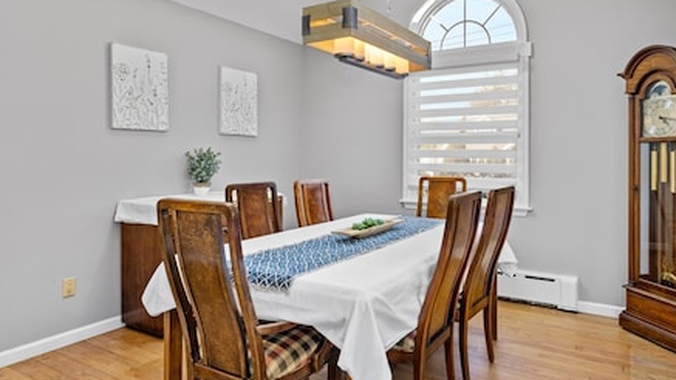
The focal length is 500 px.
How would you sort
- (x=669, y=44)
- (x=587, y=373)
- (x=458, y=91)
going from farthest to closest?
1. (x=458, y=91)
2. (x=669, y=44)
3. (x=587, y=373)

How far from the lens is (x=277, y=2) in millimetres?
4541

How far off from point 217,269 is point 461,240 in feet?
3.27

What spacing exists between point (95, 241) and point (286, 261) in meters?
1.91

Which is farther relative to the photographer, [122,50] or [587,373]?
[122,50]

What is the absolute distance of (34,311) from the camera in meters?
3.17

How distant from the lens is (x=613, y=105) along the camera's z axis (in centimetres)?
359

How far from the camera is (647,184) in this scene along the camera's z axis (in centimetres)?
323

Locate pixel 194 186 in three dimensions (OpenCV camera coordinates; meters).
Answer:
(-1.12, -0.03, 4.05)

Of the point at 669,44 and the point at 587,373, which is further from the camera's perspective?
the point at 669,44

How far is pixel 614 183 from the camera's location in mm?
3608

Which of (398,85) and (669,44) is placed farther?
(398,85)

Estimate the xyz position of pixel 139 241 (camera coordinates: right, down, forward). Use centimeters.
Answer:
(-132, 35, 348)

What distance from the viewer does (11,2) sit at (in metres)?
2.97

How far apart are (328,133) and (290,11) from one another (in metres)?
1.23

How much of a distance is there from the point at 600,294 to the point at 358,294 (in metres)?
2.78

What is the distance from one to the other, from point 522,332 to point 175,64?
3.22m

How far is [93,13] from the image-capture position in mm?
3383

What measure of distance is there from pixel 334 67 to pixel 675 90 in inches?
120

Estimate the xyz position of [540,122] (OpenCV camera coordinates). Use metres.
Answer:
(1.63, -0.54, 3.92)

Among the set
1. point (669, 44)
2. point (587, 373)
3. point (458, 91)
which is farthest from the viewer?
point (458, 91)

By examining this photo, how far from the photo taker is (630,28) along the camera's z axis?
3515 mm

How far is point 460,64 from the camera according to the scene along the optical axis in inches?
169
